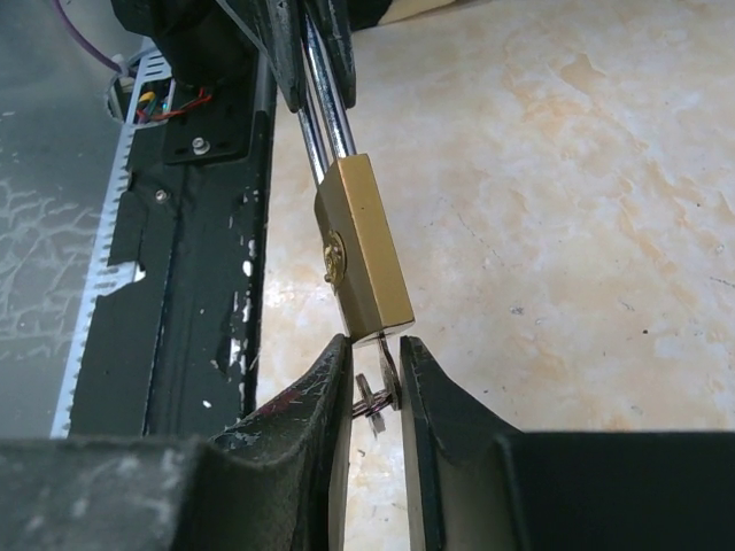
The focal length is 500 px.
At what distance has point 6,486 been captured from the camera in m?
0.033

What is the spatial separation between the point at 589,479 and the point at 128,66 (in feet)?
1.777

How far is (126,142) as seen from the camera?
42.5 centimetres

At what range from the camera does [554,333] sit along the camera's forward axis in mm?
288

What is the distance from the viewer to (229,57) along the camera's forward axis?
0.409 m

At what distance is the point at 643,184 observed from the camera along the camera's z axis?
0.317 m

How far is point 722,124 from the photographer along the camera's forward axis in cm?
32.3

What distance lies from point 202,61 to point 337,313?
23.7cm

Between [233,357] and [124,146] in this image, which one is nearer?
[233,357]

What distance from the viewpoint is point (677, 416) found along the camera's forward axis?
0.255 meters

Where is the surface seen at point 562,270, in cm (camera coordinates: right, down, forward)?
(12.2, -0.3, 30.4)

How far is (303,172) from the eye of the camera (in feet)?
1.246

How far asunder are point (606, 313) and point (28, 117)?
0.511 metres

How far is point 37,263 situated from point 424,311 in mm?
297

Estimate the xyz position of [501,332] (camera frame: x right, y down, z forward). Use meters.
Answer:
(0.081, 0.034, 0.295)

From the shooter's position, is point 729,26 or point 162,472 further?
point 729,26

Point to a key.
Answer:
(388, 373)

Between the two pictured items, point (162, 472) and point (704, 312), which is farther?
point (704, 312)
